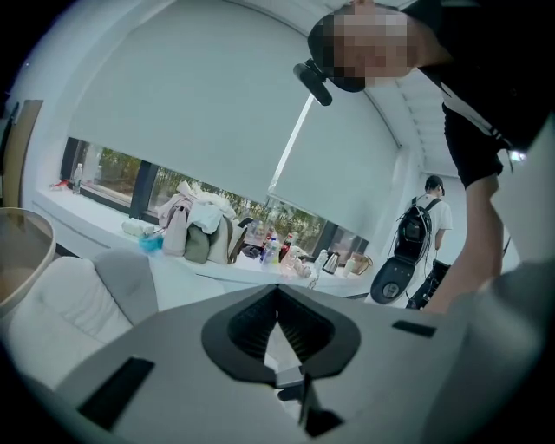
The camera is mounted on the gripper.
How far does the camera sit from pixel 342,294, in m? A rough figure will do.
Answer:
~1.4 metres.
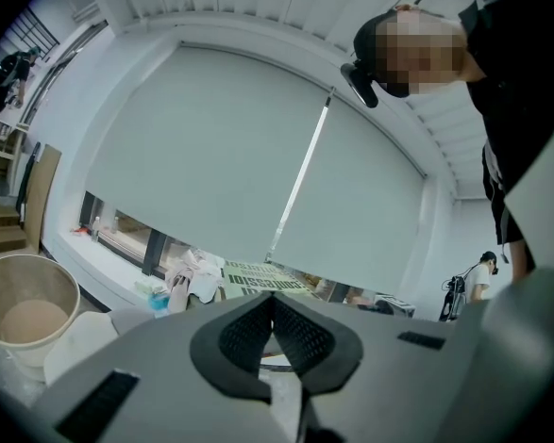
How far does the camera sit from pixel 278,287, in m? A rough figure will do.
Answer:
~0.3 metres.
